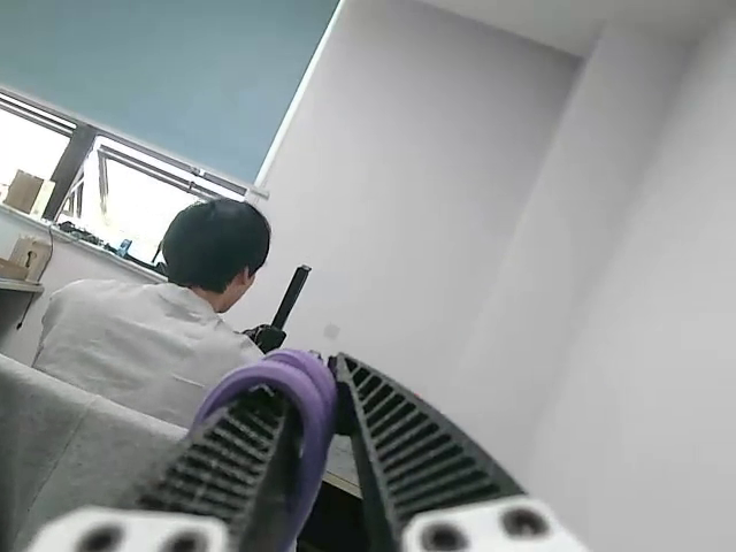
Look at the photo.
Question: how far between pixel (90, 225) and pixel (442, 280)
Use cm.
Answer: approx 164.4 cm

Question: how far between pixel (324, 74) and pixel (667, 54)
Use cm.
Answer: approx 137.8 cm

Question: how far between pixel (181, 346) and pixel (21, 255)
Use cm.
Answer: approx 202.5 cm

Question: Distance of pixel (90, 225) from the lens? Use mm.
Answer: I'd estimate 2420 mm.

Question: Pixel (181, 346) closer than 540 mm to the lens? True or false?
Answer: False

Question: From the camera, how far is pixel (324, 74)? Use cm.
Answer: Its depth is about 235.7 cm.

